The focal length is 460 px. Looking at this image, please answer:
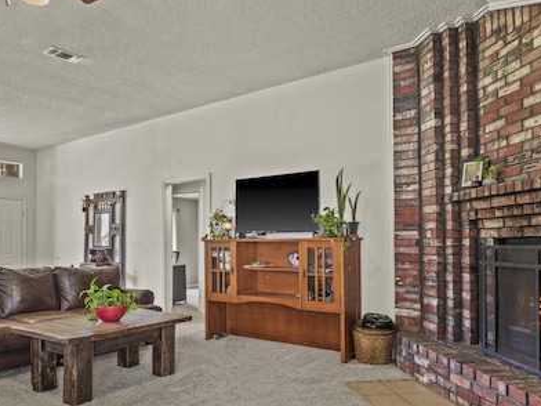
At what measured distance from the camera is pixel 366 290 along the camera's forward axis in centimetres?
447

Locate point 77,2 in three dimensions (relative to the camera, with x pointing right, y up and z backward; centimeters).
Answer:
(-141, 145, -333)

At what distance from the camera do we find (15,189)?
25.7 ft

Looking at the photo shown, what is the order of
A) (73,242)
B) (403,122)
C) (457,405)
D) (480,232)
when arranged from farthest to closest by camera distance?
(73,242)
(403,122)
(480,232)
(457,405)

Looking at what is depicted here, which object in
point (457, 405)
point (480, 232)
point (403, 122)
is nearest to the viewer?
point (457, 405)

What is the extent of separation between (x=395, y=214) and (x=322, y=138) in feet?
3.80

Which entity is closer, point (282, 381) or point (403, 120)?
point (282, 381)

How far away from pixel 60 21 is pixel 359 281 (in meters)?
3.40

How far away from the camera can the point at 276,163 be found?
5.19 meters

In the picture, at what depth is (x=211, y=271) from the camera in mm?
4863

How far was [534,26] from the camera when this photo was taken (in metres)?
3.20

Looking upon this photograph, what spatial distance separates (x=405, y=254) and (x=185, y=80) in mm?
2911

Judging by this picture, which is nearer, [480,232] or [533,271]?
[533,271]

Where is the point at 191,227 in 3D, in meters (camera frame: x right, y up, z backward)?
(-1.80, -0.56, -10.14)

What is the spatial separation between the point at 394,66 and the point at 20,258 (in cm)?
691

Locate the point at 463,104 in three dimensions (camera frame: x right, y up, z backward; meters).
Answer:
(1.52, 0.77, -3.82)

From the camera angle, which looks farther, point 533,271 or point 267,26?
point 267,26

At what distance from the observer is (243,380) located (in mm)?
3346

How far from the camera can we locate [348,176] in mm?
4660

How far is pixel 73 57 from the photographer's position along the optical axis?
429 centimetres

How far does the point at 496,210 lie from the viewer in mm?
3213

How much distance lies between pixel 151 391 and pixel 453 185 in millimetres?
2811

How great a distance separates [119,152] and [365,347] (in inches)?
191
